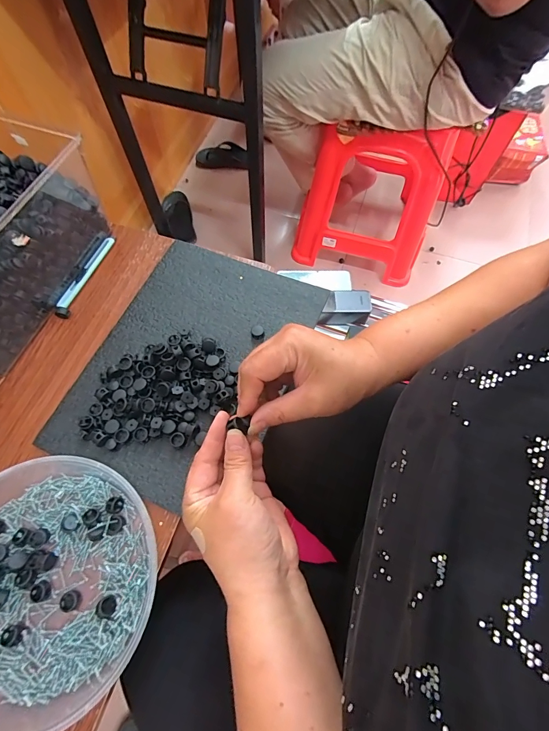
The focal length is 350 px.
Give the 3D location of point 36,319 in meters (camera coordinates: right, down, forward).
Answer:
(-0.332, -0.065, 0.488)

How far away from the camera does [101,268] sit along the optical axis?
538mm

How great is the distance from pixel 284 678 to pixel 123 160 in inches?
50.97

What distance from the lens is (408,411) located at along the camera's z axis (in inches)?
9.09

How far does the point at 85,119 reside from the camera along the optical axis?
3.062 feet

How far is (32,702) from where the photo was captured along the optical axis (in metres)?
0.314

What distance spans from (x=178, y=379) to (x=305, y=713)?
32.2cm

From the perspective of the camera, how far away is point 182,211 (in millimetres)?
1266

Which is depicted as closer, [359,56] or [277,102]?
[359,56]

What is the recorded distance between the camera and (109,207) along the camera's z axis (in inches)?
45.69

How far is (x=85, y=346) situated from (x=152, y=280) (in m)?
0.131

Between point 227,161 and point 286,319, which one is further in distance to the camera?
point 227,161

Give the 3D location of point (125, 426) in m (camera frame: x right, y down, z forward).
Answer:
(-0.176, 0.072, 0.413)

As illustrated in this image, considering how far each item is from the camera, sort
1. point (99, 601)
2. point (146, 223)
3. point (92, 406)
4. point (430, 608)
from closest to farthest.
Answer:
point (430, 608), point (99, 601), point (92, 406), point (146, 223)

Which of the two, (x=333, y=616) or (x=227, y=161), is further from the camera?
(x=227, y=161)

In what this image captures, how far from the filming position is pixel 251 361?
26.2 centimetres

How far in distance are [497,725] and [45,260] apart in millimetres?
576

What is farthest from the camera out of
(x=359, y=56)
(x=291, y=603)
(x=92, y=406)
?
(x=359, y=56)

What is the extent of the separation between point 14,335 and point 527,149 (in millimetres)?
1772

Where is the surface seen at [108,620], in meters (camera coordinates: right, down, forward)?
(-0.160, 0.247, 0.339)

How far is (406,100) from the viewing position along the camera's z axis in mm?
708

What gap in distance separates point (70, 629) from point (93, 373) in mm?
271

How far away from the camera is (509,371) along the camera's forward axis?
0.178m
